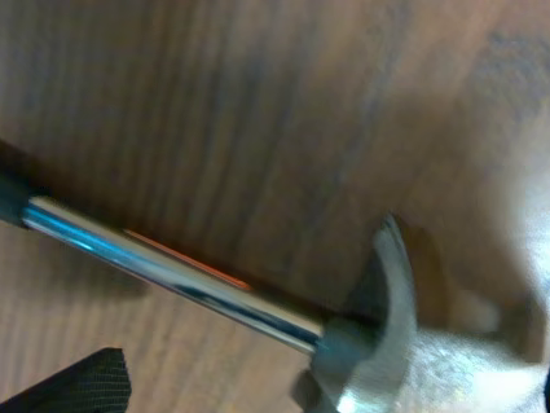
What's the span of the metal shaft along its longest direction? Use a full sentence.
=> The longest measurement of the metal shaft is around 8.0 cm.
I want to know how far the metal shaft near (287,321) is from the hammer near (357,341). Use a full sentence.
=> Going straight from the metal shaft near (287,321) to the hammer near (357,341) covers 1.8 cm.
